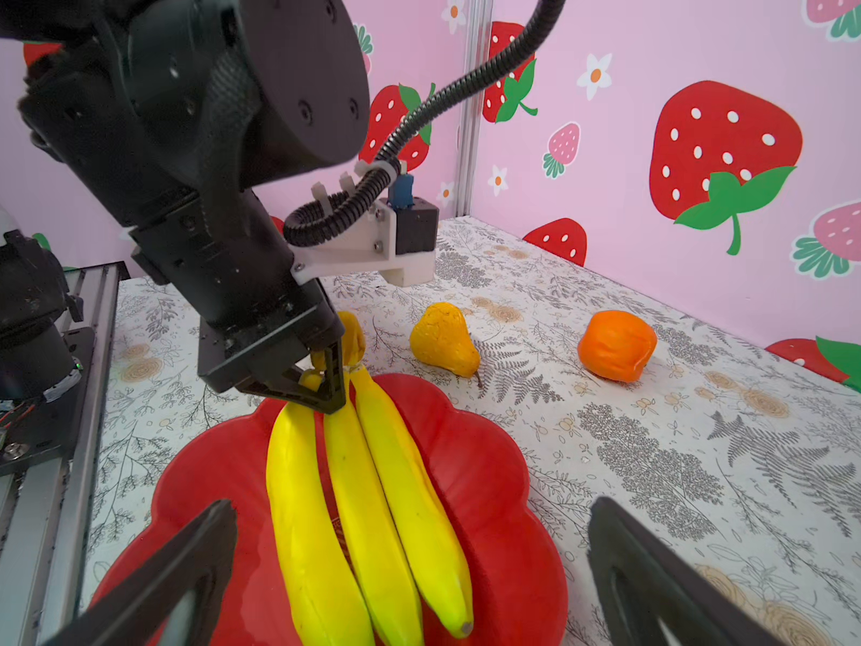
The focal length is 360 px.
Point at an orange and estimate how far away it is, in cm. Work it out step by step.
Position in the image: (618, 344)
Edge pixels: (601, 376), (632, 314)
Apparent span = √((632 − 601)² + (376 − 314)²) = 69 px
Actual span ≈ 7.0 cm
Depth = focal length × actual span / apparent span = 360 × 7.0 / 69 = 36.5 cm
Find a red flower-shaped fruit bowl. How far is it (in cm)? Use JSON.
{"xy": [470, 454], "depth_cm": 28.3}
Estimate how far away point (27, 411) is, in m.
0.329
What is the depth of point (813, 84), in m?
0.413
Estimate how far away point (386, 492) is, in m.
0.233
